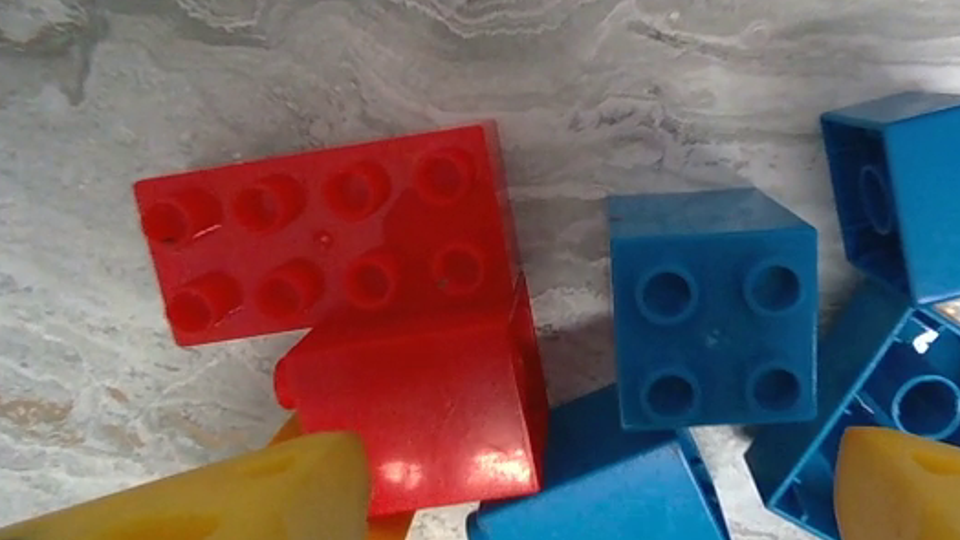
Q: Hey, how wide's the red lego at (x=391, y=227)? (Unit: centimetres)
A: 3
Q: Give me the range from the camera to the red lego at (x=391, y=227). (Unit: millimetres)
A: 126
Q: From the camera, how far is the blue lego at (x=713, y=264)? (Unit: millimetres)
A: 108
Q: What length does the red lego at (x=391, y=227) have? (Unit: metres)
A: 0.06
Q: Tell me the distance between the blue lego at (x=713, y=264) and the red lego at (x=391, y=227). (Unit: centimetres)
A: 6
